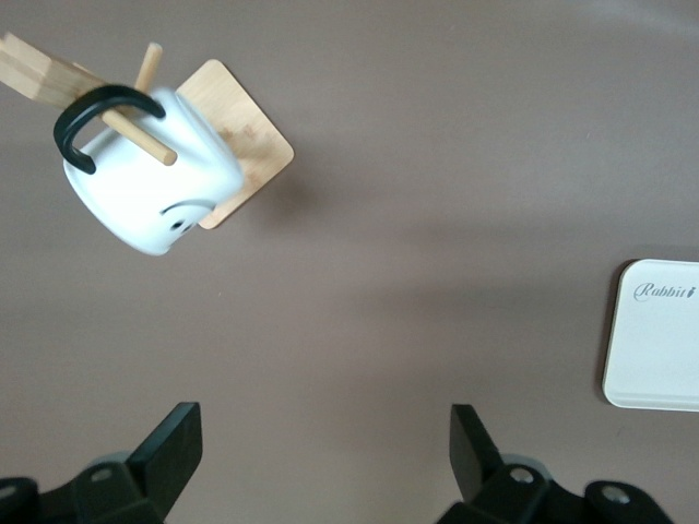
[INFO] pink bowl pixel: Can't see any pink bowl
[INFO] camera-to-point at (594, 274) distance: 60 centimetres
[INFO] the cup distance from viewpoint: 28 centimetres
